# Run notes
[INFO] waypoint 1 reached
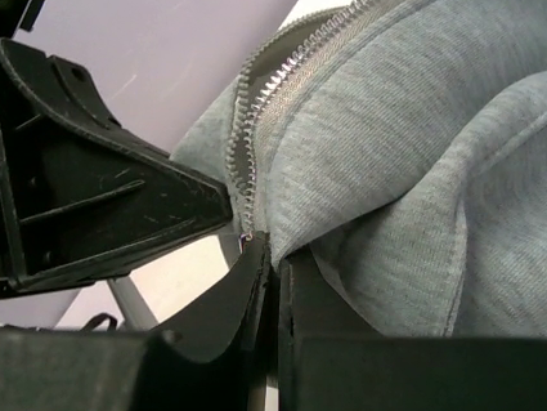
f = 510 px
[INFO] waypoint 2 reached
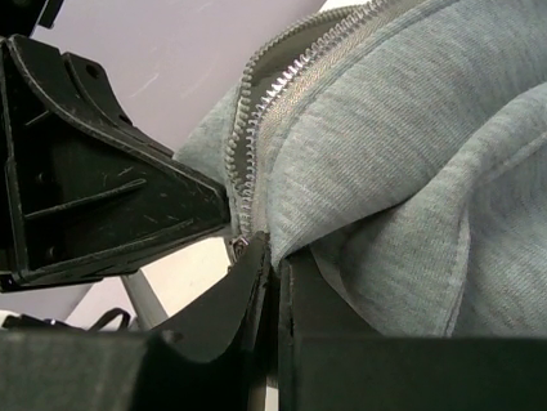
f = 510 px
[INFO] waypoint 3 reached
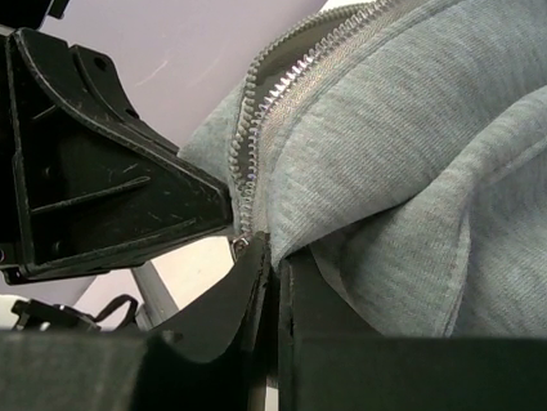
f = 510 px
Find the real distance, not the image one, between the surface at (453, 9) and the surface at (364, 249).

64mm.

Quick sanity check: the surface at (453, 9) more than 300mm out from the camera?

No.

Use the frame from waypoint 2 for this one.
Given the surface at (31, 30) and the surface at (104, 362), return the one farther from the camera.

The surface at (31, 30).

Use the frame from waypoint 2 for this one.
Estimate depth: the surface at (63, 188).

209mm.

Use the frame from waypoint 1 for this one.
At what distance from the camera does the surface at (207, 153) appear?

182mm.

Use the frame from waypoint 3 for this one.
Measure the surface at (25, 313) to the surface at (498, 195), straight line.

477mm.

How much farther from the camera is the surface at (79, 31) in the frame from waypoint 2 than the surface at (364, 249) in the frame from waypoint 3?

612mm.

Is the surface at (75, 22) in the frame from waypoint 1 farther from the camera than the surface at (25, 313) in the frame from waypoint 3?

Yes.

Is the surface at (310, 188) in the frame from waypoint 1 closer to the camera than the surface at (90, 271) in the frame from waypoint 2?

Yes.

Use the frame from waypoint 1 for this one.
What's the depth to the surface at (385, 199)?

136mm.

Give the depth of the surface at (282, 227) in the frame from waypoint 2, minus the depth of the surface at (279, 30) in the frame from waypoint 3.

-732mm.

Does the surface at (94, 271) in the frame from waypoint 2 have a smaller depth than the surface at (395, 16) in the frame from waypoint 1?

No.

